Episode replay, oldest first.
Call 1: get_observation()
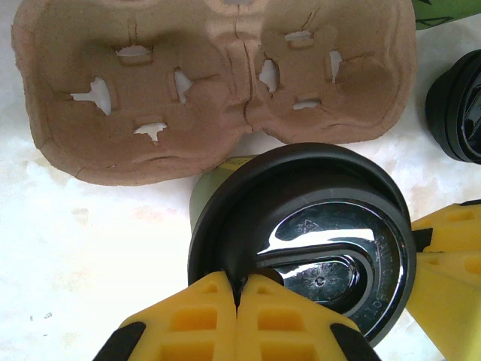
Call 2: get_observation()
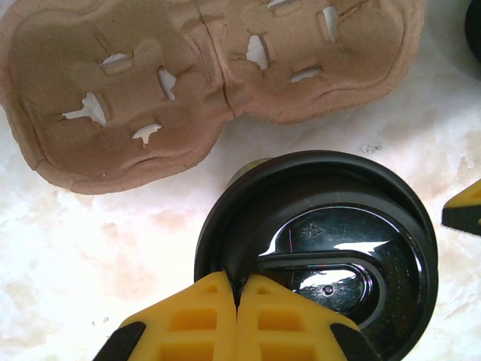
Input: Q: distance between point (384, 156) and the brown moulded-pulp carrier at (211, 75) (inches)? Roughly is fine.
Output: about 5 inches
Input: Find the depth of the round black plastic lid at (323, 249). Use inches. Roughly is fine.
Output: about 4 inches
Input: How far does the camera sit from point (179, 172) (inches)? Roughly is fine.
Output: about 6 inches
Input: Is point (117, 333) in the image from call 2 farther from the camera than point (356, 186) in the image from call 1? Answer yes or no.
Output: no
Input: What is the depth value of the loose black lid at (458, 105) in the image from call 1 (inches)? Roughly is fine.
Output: about 8 inches
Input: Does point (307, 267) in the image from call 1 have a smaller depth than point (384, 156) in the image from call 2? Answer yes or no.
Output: yes
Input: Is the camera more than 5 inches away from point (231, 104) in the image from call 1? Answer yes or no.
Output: yes
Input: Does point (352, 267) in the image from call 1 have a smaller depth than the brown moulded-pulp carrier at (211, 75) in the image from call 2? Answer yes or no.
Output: yes
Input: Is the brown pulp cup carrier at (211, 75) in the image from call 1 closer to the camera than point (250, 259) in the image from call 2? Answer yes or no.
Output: no
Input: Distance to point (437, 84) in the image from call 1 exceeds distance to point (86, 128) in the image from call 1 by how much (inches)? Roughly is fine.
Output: about 3 inches
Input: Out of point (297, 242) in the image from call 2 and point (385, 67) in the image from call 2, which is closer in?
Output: point (297, 242) in the image from call 2
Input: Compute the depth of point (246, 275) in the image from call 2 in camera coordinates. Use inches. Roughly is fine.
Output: about 3 inches
